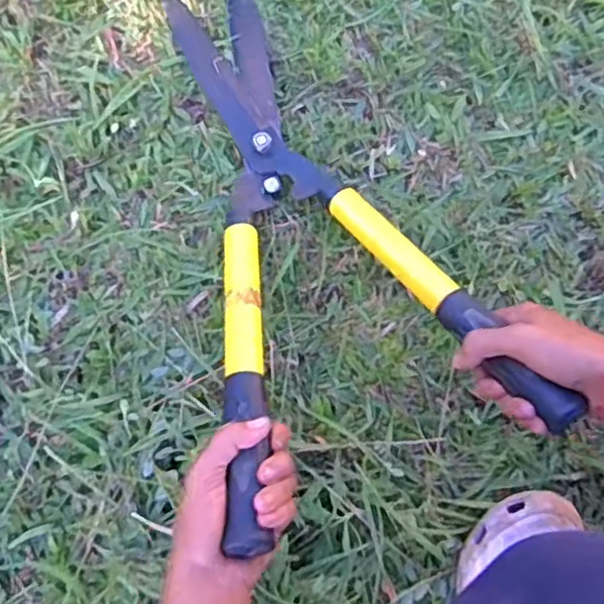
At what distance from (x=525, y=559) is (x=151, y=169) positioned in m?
0.52

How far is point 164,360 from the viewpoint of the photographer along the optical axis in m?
0.59

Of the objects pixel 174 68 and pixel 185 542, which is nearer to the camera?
pixel 185 542

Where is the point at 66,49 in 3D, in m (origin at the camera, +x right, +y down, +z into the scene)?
(-0.232, -0.249, 0.672)

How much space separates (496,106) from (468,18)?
9.8 centimetres

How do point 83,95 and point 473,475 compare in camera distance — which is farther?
point 83,95

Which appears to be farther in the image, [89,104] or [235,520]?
[89,104]

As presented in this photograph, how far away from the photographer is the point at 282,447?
468 mm

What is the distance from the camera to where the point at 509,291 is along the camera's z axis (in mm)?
599

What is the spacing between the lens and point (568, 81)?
64.9 centimetres

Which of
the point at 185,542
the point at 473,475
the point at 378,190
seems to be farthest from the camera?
the point at 378,190

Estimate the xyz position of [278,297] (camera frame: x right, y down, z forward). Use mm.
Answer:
(-20, -4, 601)

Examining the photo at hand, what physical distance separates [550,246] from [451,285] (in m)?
0.15

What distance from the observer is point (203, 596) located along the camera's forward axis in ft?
1.37

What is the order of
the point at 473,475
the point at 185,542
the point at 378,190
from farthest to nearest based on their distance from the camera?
the point at 378,190, the point at 473,475, the point at 185,542

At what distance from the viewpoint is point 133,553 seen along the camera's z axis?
53.0cm

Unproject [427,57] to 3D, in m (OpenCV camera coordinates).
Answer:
(0.123, -0.240, 0.658)

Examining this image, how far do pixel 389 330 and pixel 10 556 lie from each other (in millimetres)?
363

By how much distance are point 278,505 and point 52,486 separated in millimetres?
240

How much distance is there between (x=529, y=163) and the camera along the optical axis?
63.4cm

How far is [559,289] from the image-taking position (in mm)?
599

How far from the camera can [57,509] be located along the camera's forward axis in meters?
0.57

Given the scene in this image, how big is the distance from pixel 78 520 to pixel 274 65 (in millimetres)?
448
